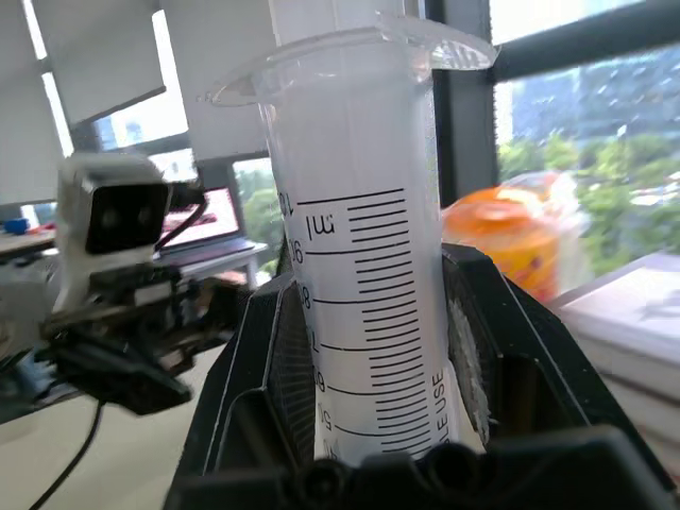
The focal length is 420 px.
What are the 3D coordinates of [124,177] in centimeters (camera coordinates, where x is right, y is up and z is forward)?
(-9.7, 3.6, 19.2)

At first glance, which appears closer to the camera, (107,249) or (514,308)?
(514,308)

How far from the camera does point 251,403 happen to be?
0.198ft

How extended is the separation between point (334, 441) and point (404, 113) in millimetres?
70

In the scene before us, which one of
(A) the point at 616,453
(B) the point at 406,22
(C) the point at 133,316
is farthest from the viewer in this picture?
(C) the point at 133,316

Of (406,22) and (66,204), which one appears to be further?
(66,204)

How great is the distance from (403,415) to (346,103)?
0.064 meters

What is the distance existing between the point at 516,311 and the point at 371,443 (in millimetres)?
45

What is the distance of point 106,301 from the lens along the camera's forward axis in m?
0.185

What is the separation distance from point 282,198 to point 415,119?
3.0 centimetres

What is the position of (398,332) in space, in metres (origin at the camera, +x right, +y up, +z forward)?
(0.013, -0.015, 0.081)

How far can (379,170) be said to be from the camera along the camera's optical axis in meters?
0.075

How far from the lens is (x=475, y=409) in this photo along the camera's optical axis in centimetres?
7.0

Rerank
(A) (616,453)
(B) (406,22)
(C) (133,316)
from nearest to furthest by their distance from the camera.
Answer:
(A) (616,453)
(B) (406,22)
(C) (133,316)

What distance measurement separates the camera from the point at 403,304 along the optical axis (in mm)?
80

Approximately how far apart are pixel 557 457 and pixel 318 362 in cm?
4.9

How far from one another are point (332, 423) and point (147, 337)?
0.418 ft

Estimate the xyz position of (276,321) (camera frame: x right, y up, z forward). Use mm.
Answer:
(-10, -12, 73)

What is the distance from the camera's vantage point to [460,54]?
79 mm

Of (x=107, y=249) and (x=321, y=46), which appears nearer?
(x=321, y=46)

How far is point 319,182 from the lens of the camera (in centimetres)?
7.7

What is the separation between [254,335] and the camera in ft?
0.229

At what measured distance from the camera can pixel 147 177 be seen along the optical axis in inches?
7.81
